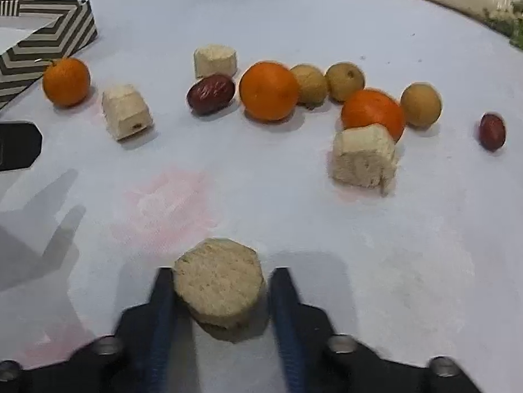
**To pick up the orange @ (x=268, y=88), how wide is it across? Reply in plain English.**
I'd say 1.2 inches.

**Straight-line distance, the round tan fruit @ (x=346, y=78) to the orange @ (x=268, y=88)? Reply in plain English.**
Estimated: 2.0 inches.

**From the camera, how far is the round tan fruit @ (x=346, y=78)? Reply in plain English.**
The round tan fruit @ (x=346, y=78) sits about 7.1 inches away.

